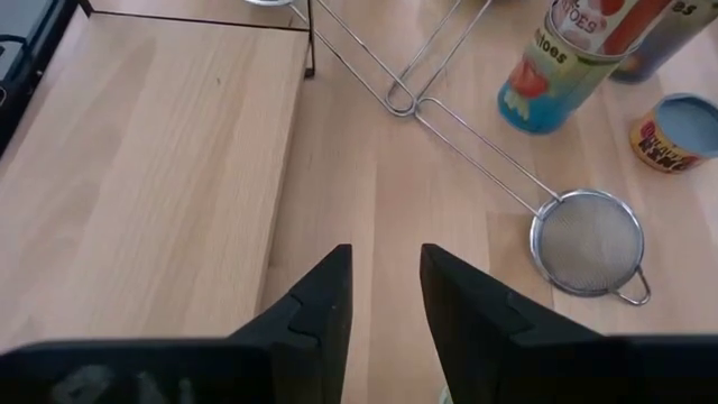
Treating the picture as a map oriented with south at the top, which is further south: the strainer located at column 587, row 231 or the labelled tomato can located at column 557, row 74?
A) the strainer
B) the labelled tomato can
B
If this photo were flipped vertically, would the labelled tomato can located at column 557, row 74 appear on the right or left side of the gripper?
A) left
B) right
B
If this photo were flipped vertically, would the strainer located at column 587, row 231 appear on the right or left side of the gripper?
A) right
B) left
A
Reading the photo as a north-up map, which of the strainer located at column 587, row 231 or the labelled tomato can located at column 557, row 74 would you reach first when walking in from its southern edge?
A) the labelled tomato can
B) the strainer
B
